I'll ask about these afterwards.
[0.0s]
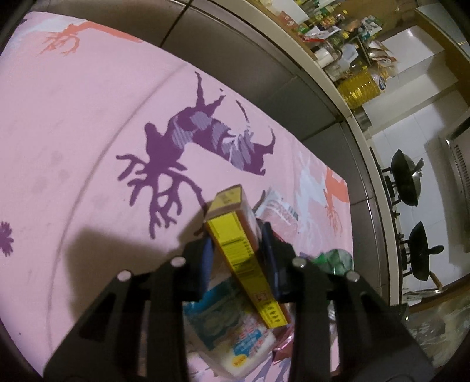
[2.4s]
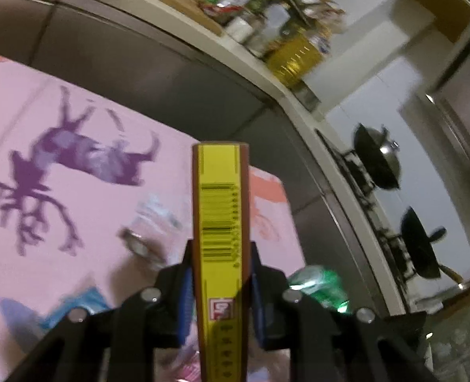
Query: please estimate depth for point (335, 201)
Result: ~707 mm
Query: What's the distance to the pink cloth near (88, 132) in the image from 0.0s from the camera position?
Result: ~113 mm
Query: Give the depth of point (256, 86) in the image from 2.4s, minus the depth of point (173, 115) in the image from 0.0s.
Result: 564 mm
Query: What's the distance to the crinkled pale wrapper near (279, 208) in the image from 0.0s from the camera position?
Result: ~199 mm
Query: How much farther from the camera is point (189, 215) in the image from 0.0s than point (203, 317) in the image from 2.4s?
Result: 67 mm
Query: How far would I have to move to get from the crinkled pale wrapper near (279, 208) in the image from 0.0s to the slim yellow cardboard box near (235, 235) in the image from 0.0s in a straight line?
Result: ~107 mm
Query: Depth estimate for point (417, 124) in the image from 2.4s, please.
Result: ~950 mm
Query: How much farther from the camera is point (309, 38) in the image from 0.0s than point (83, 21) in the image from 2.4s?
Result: 313 mm
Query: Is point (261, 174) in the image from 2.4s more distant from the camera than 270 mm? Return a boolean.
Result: true
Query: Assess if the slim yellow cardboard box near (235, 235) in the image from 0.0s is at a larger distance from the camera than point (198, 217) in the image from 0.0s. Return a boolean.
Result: false
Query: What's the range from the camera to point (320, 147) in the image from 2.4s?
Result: ~736 mm
